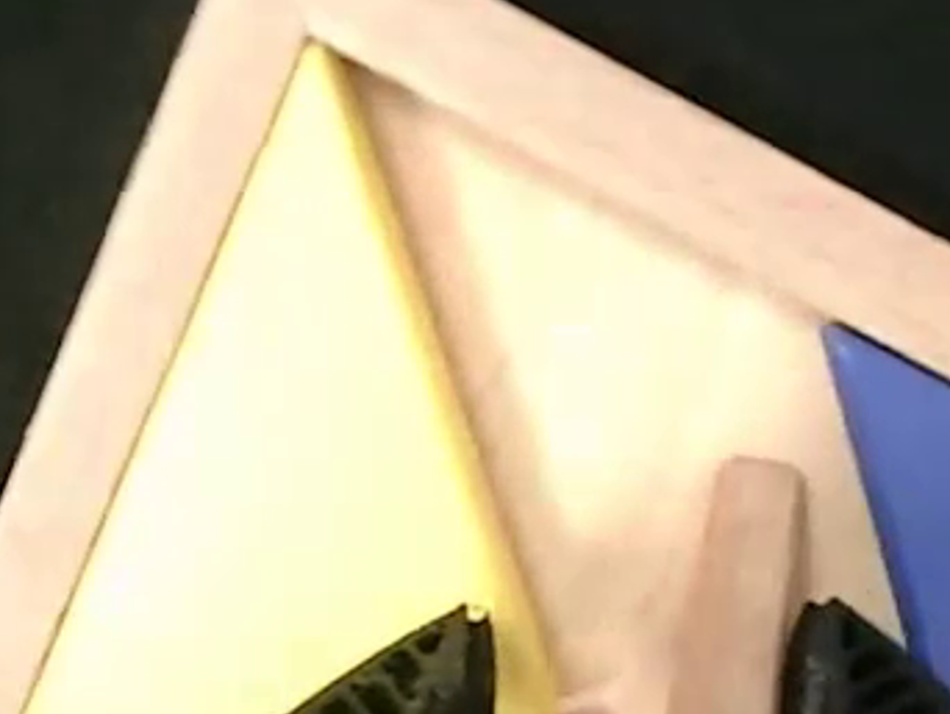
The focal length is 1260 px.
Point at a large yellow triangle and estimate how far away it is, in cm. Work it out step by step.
Location: (301, 515)
Opposite edges: (128, 464), (540, 638)
Size in pixels = √((540 − 128)² + (638 − 464)²) = 447 px
True size ≈ 4.6 cm
Depth = focal length × true size / size in pixels = 1260 × 4.6 / 447 = 13.0 cm
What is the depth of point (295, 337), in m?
0.126
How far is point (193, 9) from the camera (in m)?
0.122
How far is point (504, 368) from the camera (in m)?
0.130
